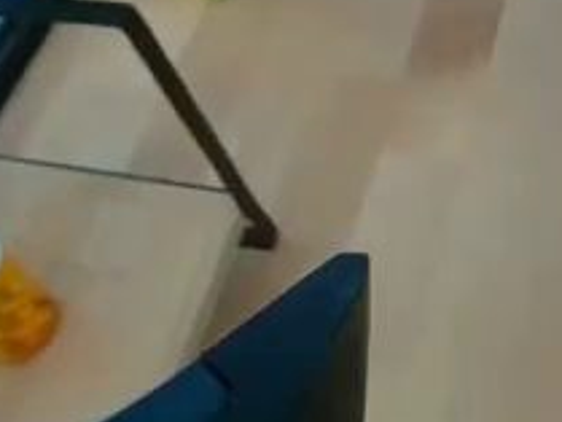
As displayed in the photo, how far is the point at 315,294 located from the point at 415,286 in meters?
0.344

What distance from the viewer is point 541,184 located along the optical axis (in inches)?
17.31

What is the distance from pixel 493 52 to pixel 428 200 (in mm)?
105

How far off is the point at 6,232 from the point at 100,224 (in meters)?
0.049

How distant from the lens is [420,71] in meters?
0.498

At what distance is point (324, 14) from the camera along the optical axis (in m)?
0.540

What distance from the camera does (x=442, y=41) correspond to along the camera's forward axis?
1.659 ft

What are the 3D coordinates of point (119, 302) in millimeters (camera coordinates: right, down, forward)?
(-71, 41, 417)

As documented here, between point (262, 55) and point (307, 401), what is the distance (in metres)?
0.474

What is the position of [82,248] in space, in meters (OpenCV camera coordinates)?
(-0.092, 0.017, 0.438)

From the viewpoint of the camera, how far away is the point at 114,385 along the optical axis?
1.303 ft

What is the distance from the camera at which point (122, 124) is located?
21.03 inches

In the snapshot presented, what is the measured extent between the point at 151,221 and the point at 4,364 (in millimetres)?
89

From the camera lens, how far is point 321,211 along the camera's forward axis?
1.533 feet

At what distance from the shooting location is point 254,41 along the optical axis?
543 mm

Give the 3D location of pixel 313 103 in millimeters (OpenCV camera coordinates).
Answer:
(21, -63, 506)

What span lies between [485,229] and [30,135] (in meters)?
0.279

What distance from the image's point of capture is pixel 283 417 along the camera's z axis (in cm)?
6.8
